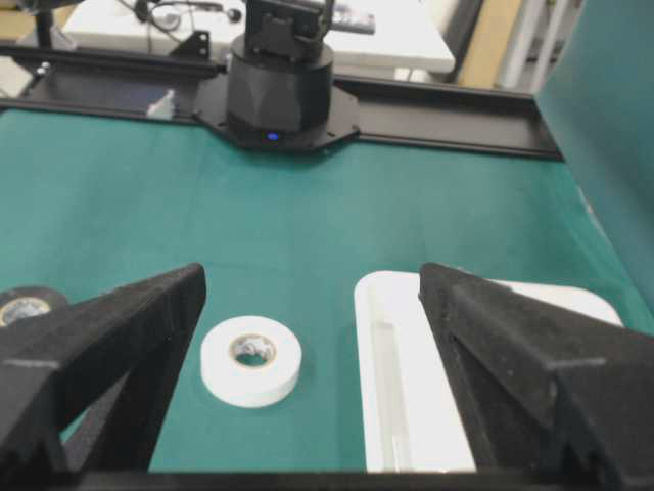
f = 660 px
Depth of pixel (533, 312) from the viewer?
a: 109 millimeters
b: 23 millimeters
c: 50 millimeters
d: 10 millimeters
a

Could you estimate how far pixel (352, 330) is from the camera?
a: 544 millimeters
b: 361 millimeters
a

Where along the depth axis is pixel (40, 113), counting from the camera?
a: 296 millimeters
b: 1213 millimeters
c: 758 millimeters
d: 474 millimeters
c

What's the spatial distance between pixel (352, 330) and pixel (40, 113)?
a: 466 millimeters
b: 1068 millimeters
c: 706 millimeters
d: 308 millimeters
a

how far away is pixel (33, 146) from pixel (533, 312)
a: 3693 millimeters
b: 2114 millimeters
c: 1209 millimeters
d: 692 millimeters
d

